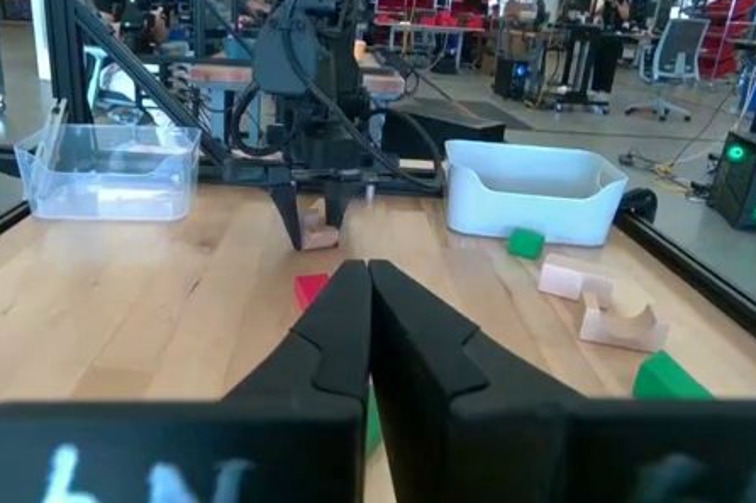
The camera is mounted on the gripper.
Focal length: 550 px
pre-approach TCP alignment for the small green block at (663, 380) - 8.9 inches to the right; 7.5 inches down
fingers to the small green block at (663, 380) forward along the tool axis - 8.1 inches
